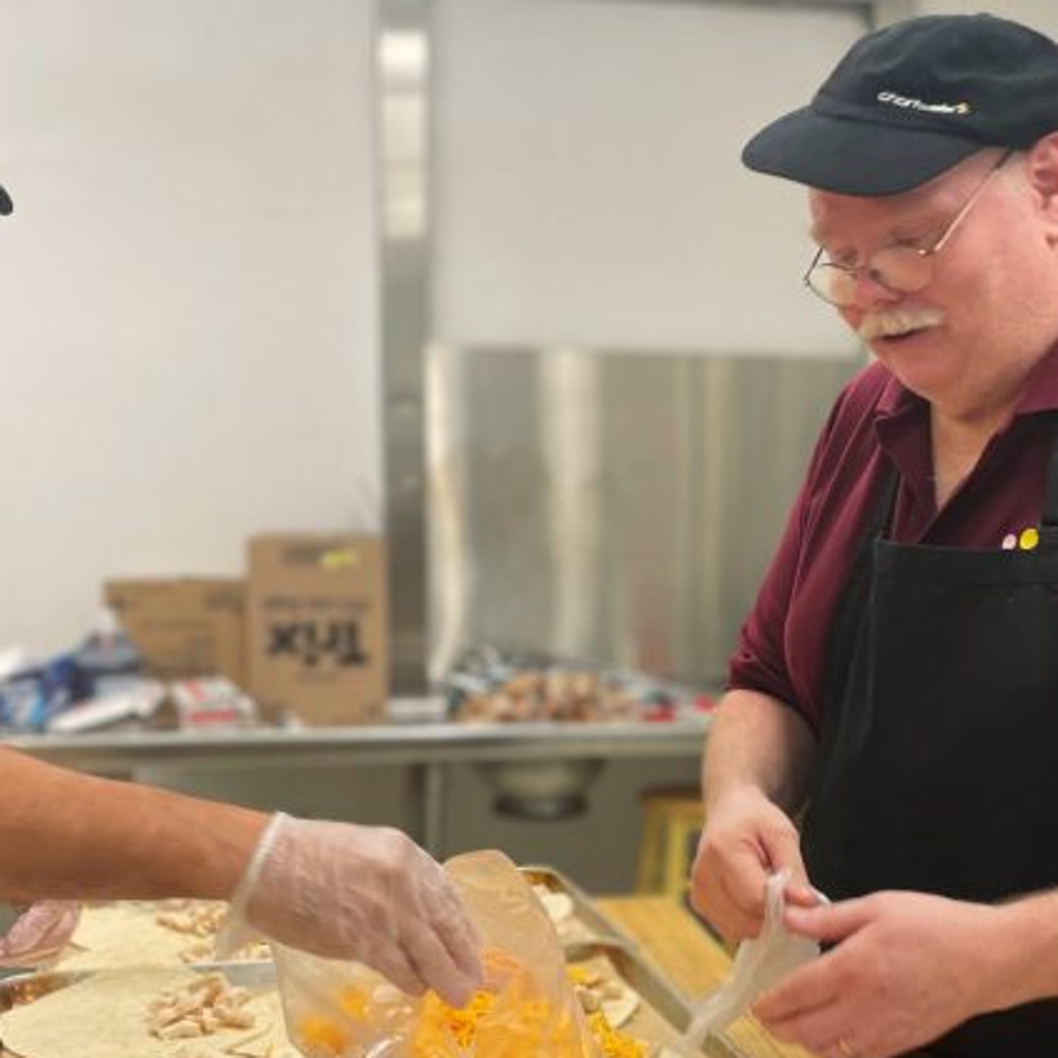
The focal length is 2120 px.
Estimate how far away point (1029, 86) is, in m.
1.58
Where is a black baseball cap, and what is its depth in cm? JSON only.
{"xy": [923, 106], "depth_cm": 157.5}
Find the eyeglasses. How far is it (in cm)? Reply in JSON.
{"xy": [891, 259], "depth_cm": 162.9}
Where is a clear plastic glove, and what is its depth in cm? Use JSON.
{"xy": [357, 903], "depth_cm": 136.1}
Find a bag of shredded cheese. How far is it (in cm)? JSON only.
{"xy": [497, 1051], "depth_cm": 147.7}
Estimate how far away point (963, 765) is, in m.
1.67
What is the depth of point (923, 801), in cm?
170.3
